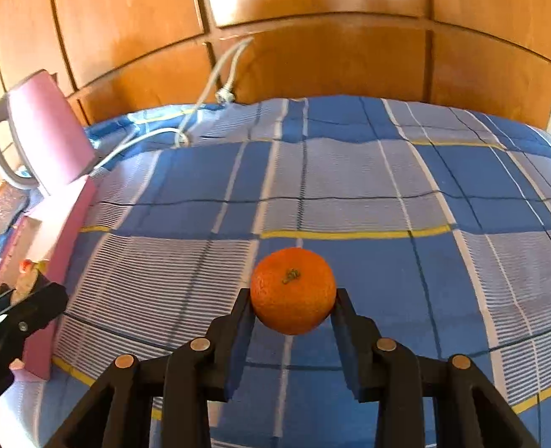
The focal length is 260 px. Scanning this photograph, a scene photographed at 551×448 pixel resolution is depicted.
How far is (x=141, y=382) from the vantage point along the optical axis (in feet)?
0.208

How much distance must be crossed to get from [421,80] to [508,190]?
28.1cm

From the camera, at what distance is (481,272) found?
149 millimetres

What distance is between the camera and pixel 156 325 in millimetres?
166

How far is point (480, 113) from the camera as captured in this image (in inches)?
13.32

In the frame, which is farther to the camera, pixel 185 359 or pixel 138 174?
pixel 138 174

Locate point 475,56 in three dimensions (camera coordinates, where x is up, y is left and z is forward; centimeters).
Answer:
(31.8, -36.7, 29.5)

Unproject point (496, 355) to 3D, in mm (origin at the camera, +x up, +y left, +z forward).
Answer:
(-84, -138, 102)

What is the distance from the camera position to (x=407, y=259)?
0.576ft

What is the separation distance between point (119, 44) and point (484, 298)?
67.6 cm

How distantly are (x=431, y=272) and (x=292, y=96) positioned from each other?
39.2 centimetres

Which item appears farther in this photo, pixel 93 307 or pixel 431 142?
pixel 431 142

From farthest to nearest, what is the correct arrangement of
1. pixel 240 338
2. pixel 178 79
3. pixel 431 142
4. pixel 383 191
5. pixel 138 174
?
1. pixel 178 79
2. pixel 138 174
3. pixel 431 142
4. pixel 383 191
5. pixel 240 338

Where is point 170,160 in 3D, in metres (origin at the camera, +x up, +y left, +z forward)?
(0.088, 0.146, 0.330)

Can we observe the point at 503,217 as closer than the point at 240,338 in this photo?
No

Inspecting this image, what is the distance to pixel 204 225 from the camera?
241 millimetres

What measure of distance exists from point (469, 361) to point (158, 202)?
0.307 metres

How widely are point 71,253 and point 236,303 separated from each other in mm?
261

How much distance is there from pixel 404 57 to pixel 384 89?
7.7 centimetres

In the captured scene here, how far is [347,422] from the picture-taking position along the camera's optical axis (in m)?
0.104

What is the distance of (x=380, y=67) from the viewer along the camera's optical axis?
0.369 meters

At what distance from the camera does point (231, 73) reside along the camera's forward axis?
38.2 centimetres

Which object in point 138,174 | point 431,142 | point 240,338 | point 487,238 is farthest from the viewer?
point 138,174
